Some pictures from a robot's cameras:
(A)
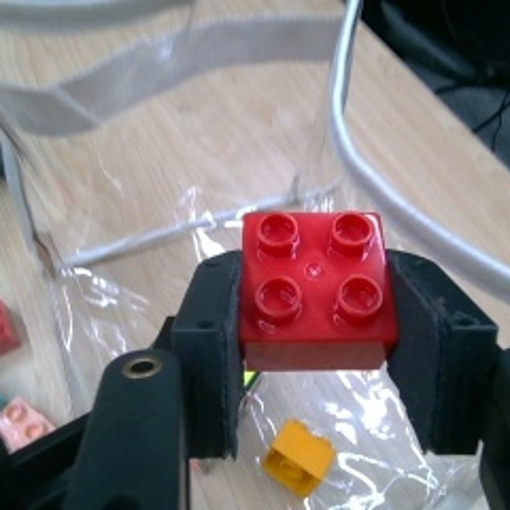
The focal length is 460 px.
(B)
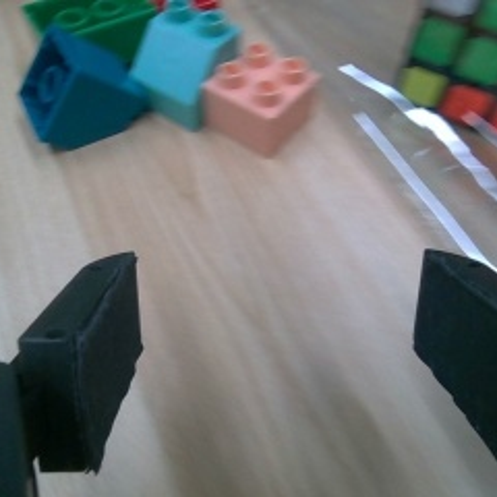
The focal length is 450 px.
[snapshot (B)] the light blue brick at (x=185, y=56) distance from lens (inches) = 7
